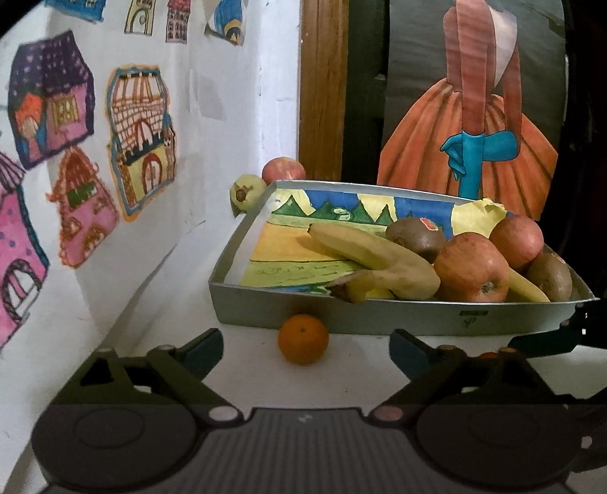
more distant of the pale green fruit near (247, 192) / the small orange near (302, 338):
pale green fruit
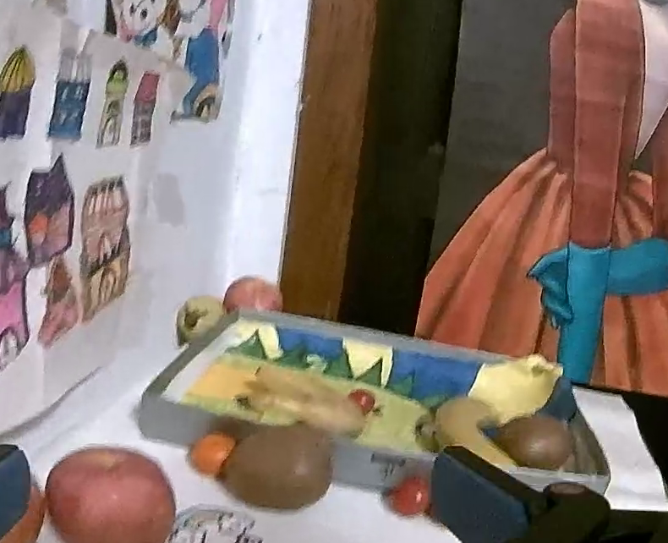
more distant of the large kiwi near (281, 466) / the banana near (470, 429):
banana
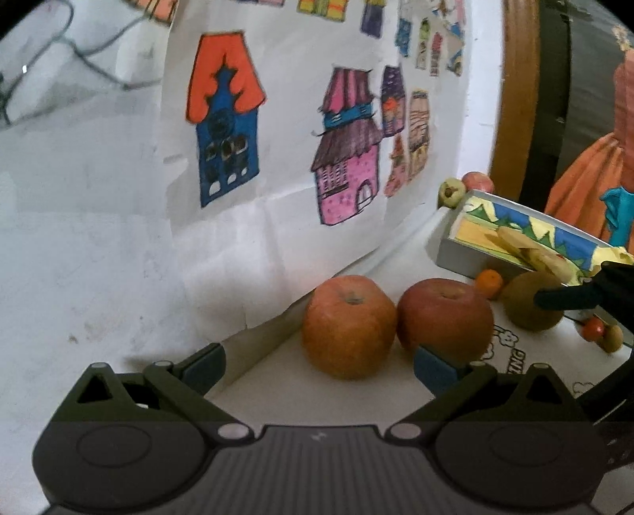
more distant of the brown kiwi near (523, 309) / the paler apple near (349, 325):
brown kiwi
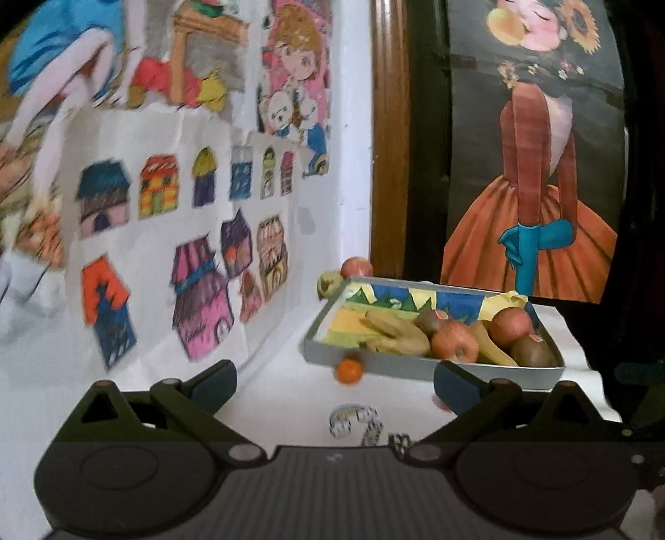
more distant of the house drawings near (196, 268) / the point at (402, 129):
point at (402, 129)
